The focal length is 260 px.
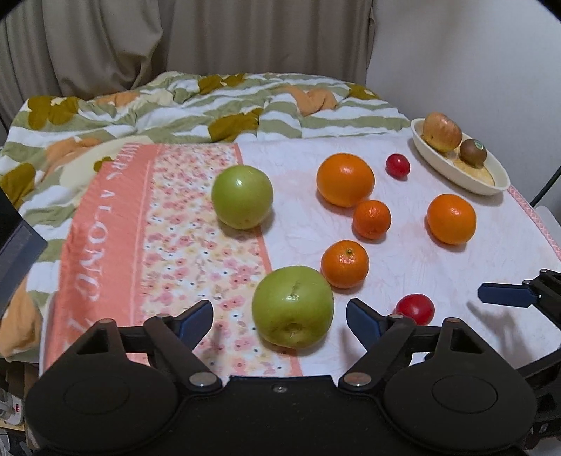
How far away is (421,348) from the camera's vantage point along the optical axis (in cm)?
8.9

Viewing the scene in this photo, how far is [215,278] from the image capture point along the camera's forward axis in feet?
0.661

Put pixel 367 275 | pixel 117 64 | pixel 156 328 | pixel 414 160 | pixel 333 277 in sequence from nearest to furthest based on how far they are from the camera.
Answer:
1. pixel 156 328
2. pixel 333 277
3. pixel 367 275
4. pixel 414 160
5. pixel 117 64

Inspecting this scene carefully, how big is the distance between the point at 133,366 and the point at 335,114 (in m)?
0.959

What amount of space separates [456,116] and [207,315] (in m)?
1.133

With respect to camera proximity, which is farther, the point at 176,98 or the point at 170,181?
the point at 176,98

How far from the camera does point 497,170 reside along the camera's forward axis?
340mm

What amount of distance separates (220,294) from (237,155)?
18.6cm

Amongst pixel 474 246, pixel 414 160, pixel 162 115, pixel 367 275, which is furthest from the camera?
pixel 162 115

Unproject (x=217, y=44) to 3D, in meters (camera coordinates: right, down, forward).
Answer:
(-0.326, -1.026, 1.033)

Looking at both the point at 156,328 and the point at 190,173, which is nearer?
the point at 156,328

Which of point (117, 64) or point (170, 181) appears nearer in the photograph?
point (170, 181)

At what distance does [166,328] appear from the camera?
0.093m

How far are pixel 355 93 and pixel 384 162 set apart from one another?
873 mm

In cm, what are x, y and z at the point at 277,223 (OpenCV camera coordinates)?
(-0.3, -1.9, 24.3)

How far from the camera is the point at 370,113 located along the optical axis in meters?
0.856

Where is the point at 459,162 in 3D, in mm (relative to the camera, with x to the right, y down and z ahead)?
(308, -140, 360)

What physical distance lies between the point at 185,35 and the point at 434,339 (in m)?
1.436

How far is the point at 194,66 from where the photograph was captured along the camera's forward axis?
3.541ft

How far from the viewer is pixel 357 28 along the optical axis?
40.69 inches

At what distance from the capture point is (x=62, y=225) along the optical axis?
1.505 feet

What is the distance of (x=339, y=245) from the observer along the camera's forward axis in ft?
0.643

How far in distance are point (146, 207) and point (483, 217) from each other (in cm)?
42.3
